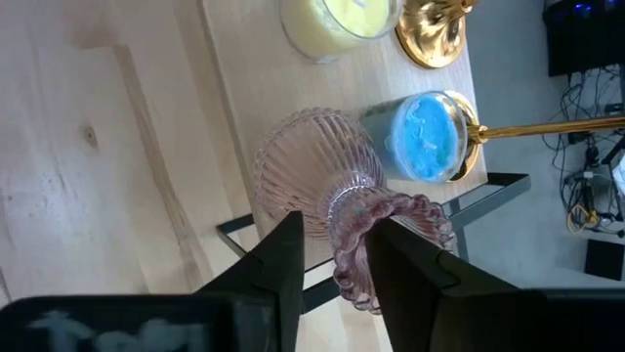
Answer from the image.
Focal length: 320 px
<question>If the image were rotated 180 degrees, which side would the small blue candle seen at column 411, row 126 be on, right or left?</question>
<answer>Left</answer>
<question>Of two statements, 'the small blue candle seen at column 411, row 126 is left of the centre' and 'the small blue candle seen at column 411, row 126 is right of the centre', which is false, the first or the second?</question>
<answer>The first</answer>
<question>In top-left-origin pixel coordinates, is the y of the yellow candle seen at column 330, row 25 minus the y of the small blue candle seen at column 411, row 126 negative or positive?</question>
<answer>Negative</answer>
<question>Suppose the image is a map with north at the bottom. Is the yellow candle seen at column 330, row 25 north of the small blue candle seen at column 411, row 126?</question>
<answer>No</answer>
